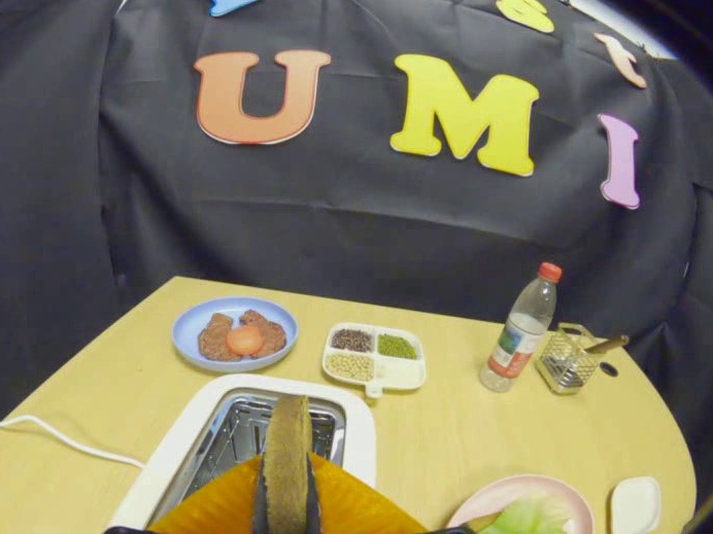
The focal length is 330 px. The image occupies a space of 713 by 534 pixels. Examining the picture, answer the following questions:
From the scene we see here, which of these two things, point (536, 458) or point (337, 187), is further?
point (337, 187)

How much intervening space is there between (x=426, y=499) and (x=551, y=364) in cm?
38.7

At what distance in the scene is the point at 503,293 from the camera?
0.822 m

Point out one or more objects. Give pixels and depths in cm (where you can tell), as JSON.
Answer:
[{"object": "wire holder", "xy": [567, 357]}, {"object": "small white dish", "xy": [635, 507]}, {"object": "white cable", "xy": [65, 439]}, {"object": "white toaster", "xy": [351, 416], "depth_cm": 17.8}, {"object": "pink plate", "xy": [507, 495], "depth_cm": 25.1}, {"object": "plastic bottle", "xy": [522, 329], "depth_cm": 43.5}]

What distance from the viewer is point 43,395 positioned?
9.65 inches

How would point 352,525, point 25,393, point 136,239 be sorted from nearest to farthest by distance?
point 352,525 < point 25,393 < point 136,239

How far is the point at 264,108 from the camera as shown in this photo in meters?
0.672

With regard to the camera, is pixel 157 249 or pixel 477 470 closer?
pixel 477 470

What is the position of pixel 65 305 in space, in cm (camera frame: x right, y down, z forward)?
(-63.0, 7.2, 51.5)

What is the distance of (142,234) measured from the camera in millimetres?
702

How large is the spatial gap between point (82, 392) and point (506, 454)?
1.843ft

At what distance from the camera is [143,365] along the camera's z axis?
14.63 inches

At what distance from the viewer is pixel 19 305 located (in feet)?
1.272

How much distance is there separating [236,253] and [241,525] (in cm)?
75.3

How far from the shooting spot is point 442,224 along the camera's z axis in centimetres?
77.1

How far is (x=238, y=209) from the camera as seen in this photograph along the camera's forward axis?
0.735m

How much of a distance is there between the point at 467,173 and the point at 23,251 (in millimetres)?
989

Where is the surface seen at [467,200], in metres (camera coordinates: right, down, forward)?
(0.270, -0.189, 0.758)
